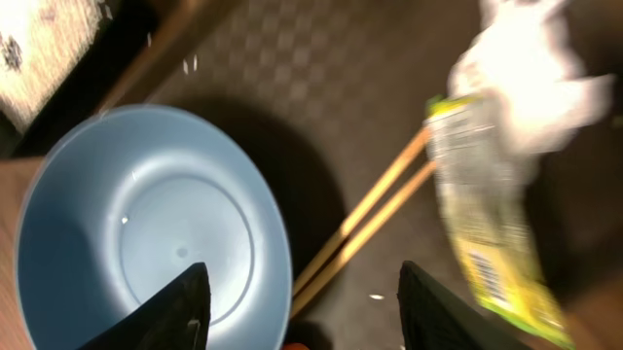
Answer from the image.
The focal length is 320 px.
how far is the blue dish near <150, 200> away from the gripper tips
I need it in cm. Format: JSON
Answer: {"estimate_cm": 19.8}
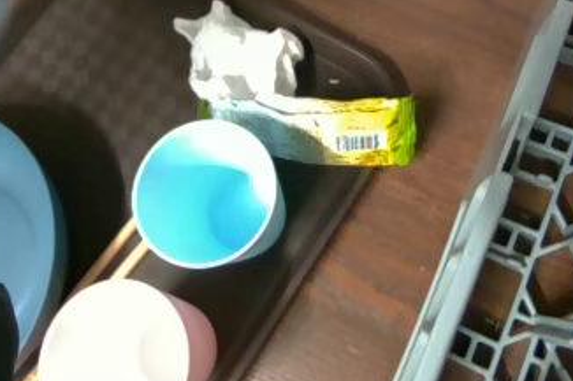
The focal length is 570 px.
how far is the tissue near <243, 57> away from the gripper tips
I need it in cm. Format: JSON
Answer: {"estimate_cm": 29.7}
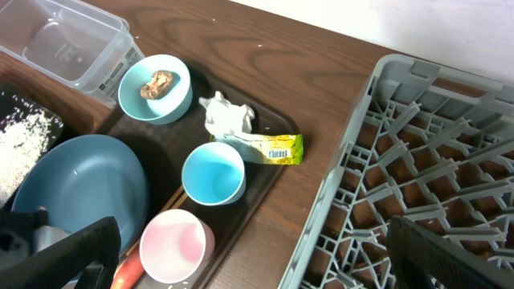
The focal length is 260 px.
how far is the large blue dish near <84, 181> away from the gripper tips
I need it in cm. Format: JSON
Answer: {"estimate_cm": 42.7}
